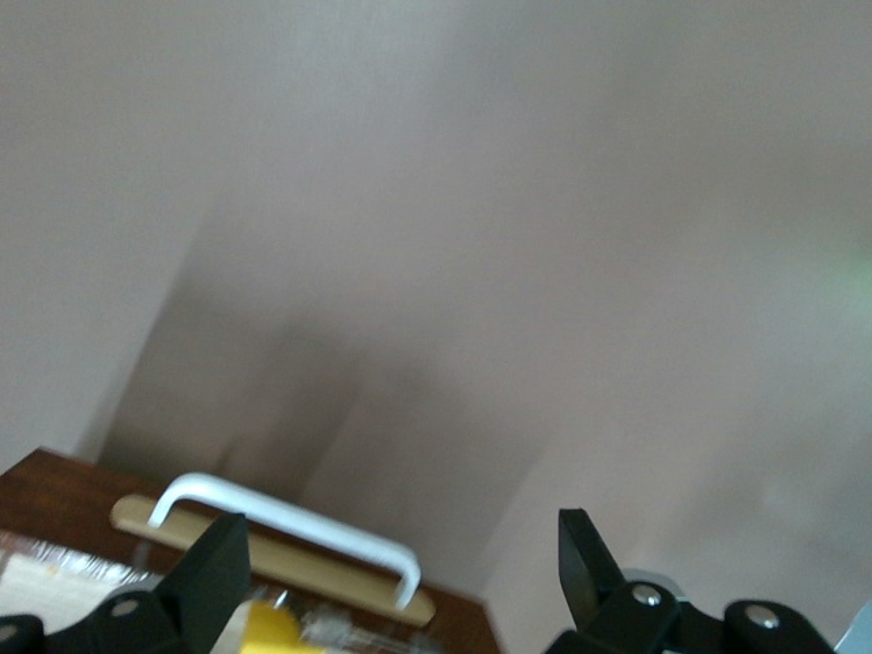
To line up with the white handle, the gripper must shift left.
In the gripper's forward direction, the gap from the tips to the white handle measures 13.0 cm.
